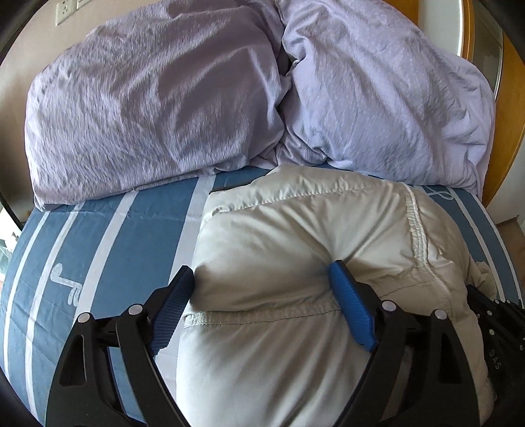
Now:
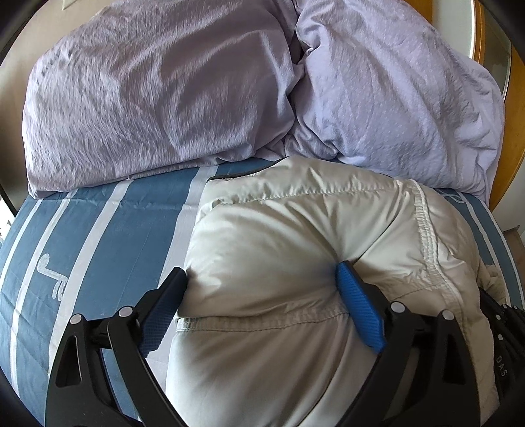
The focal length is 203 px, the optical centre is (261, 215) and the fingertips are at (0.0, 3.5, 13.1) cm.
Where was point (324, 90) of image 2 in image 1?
[310, 100]
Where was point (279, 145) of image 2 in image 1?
[271, 154]
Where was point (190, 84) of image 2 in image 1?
[186, 102]
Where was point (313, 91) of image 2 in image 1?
[300, 102]
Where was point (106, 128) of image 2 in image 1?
[110, 144]
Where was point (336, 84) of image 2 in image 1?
[321, 95]
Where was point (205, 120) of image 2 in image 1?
[201, 135]
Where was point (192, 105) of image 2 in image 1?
[189, 122]
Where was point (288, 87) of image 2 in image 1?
[276, 100]
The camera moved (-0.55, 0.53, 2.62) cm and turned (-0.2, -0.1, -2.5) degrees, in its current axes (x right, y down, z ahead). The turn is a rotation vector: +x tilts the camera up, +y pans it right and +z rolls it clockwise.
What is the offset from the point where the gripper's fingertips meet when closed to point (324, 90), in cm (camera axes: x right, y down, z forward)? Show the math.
Same point in image 1: (310, 100)
Lens distortion: too large to triangulate
Depth by eye ~ 21.6 cm
Right of the camera ~ 8.1 cm
Down from the camera ~ -16.1 cm
Offset = (right, down, depth) - fingertips = (8.1, -16.1, 21.6) - (0.0, 3.5, 13.1) = (8.1, -19.6, 8.5) cm
Between the fingers? no
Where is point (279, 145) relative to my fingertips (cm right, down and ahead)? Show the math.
Same point in image 1: (271, 154)
Lens distortion: small
Without the rotation = (271, 154) rotated by (0.2, 0.1, 2.5) degrees = (274, 154)
Shift in y = 154 - 145 = 9 px, too small to triangulate
Depth by eye ~ 28.7 cm
Right of the camera ~ 2.7 cm
Down from the camera ~ -10.3 cm
Offset = (right, down, depth) - fingertips = (2.7, -10.3, 28.7) - (0.0, 3.5, 13.1) = (2.7, -13.8, 15.6) cm
Between the fingers? no
